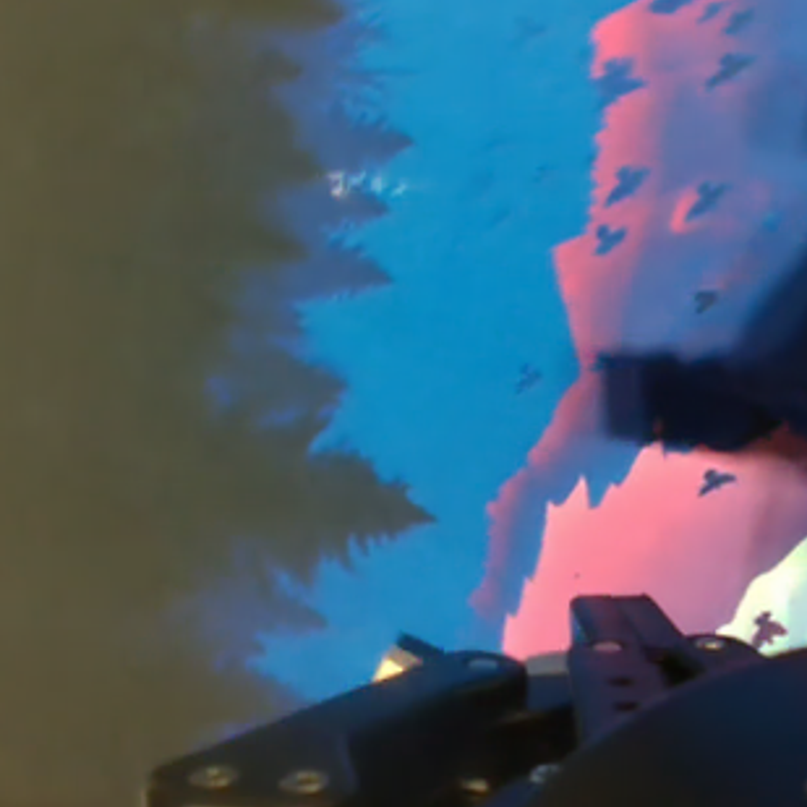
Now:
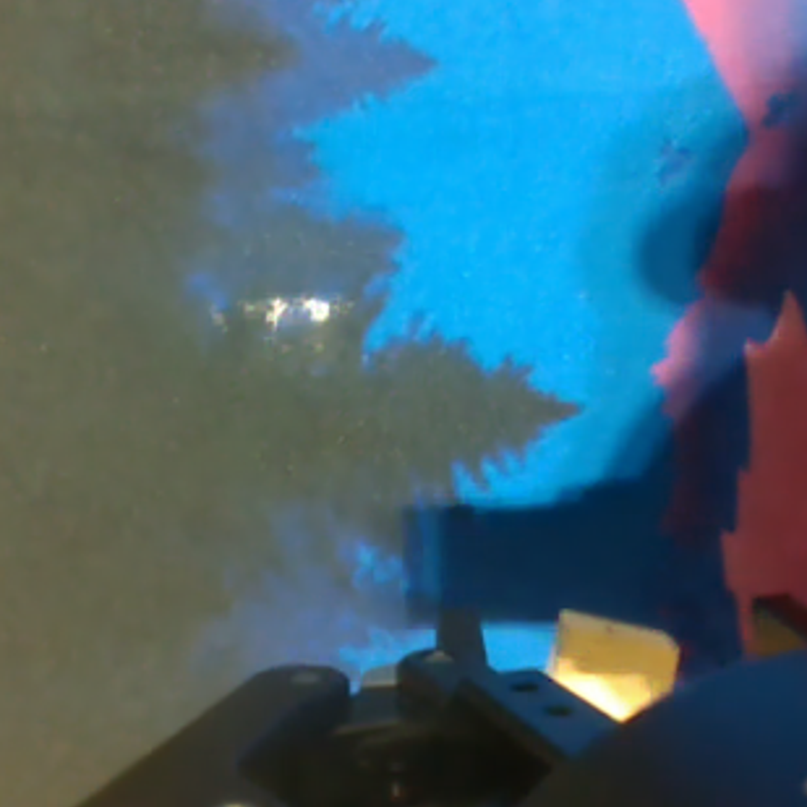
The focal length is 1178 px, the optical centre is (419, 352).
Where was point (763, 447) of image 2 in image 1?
[545, 569]
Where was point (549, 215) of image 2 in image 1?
[442, 394]
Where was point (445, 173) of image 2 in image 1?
[382, 352]
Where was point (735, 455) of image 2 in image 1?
[526, 570]
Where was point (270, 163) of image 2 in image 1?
[273, 319]
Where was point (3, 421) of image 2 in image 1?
[74, 440]
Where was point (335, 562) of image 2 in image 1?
[262, 575]
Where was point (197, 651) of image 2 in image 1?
[165, 608]
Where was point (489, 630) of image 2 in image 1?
[349, 639]
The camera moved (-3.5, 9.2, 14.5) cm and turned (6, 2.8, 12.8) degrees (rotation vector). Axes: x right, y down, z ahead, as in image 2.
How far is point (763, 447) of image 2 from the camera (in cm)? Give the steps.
In image 1: (545, 569)
Lens distortion: small
Corrected for the turn = (545, 569) rotated by (-6, -2.8, -12.8) degrees = (549, 669)
Disparity in y = 669 - 447 = 222 px
Pixels from centre = 669 - 352 = 317 px
Depth = (focal length * move down - pixels from centre * move ahead) / disparity = (1178 * 9.2 - 317 * 14.5) / 222 = (10837.6 - 4596.5) / 222 = 6241.1 / 222 = 28.1 cm
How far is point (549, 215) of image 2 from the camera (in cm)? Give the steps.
In image 1: (442, 394)
Lens distortion: small
Corrected for the turn = (442, 394) rotated by (-6, -2.8, -12.8) degrees = (407, 518)
Disparity in y = 518 - 215 = 303 px
Pixels from centre = 518 - 352 = 166 px
Depth = (focal length * move down - pixels from centre * move ahead) / disparity = (1178 * 9.2 - 166 * 14.5) / 303 = (10837.6 - 2407) / 303 = 8430.6 / 303 = 27.8 cm
